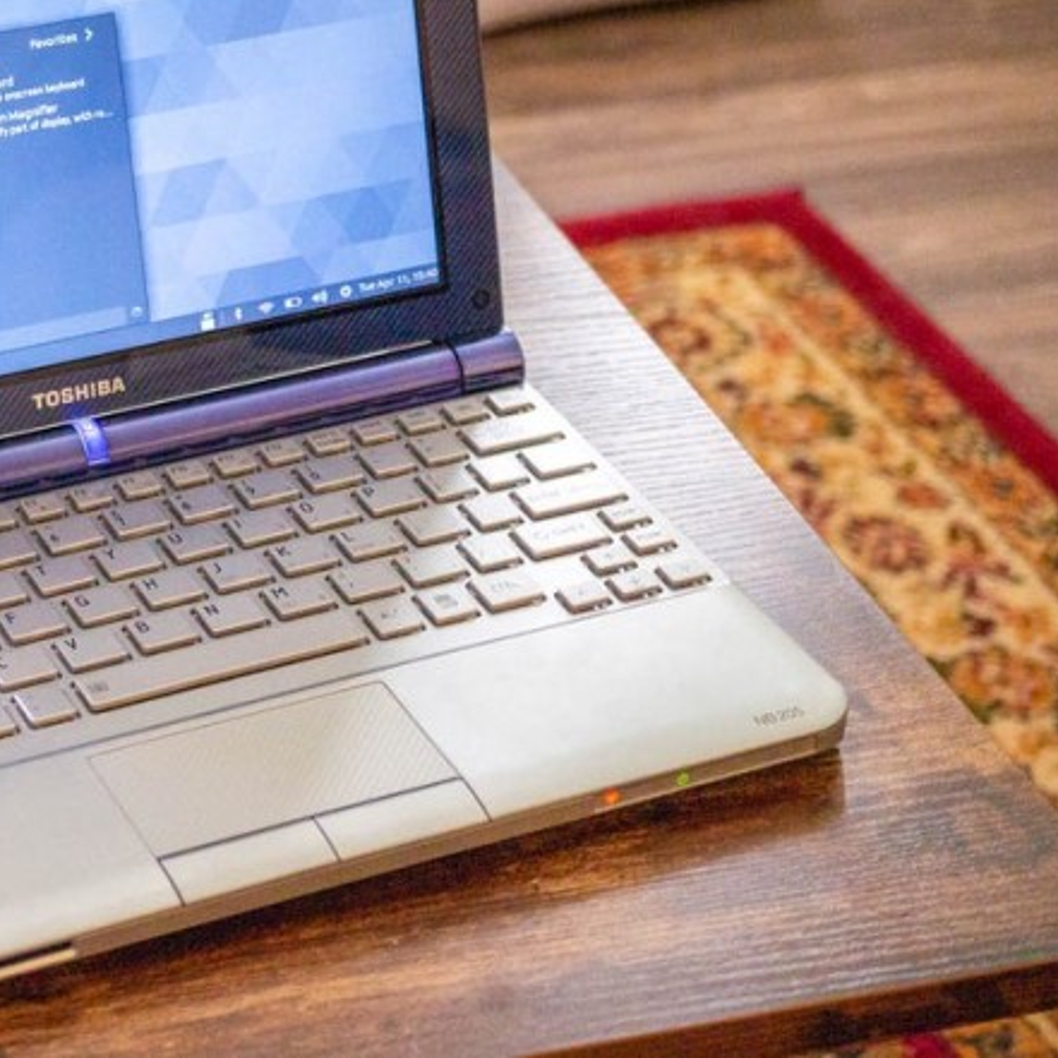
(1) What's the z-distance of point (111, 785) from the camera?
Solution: 928mm
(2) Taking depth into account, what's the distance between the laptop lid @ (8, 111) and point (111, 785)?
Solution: 198mm
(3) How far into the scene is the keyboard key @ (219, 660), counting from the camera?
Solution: 963mm
